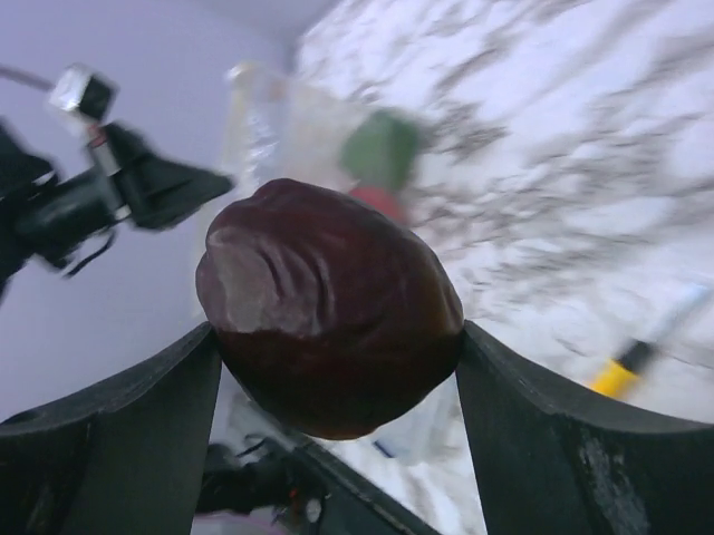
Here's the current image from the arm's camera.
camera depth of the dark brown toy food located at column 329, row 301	11.2 cm
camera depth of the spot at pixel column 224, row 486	56.1 cm
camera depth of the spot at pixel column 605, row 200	32.2 cm
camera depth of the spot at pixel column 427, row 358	11.8 cm
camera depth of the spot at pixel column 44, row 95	70.1 cm
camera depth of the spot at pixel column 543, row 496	7.7 cm
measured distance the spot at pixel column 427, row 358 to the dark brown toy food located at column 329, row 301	3.1 cm
